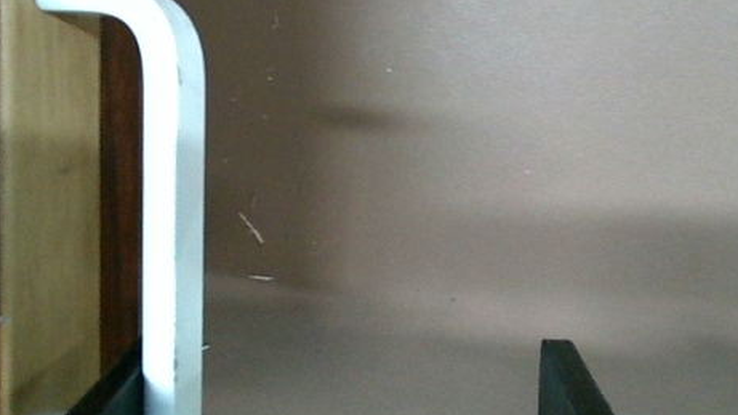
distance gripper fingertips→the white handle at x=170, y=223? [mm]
around 70 mm
